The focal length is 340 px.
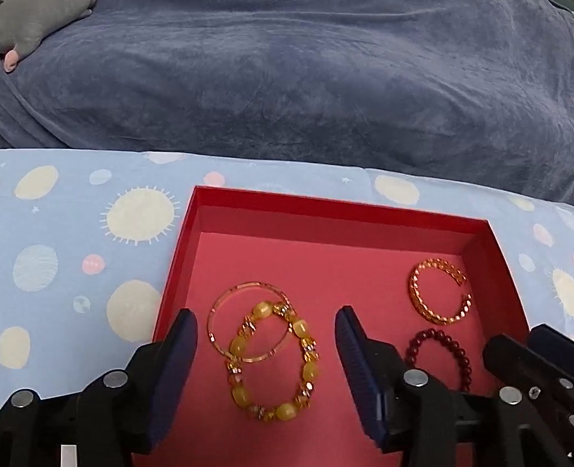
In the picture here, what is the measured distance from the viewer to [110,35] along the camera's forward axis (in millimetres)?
650

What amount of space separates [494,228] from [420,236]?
135 millimetres

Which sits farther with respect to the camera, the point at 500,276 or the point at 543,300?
the point at 543,300

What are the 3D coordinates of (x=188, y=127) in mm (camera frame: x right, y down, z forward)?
(-214, -235, 690)

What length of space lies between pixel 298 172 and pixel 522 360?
0.860 feet

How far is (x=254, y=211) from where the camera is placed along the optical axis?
0.245 metres

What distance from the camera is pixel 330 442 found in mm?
175

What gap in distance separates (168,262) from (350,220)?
0.465 feet

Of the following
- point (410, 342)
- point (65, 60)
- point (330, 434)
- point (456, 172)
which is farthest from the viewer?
point (456, 172)

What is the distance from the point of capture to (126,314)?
0.688 ft

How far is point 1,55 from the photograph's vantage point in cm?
55.8

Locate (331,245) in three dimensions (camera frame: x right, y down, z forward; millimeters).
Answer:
(36, 10, 271)

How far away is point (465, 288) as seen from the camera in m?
0.260

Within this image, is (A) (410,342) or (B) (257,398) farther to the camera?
(A) (410,342)

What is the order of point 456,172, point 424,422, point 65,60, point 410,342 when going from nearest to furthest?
point 424,422
point 410,342
point 65,60
point 456,172

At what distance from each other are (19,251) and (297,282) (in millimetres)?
240

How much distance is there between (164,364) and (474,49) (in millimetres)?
1187

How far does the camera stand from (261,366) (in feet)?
0.663

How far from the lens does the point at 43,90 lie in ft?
1.936

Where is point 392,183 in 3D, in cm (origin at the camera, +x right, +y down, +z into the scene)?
(11.2, -5.2, 34.1)

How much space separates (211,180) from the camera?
30.6cm

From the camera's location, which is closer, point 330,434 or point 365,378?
point 365,378

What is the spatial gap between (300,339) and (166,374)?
14.5cm
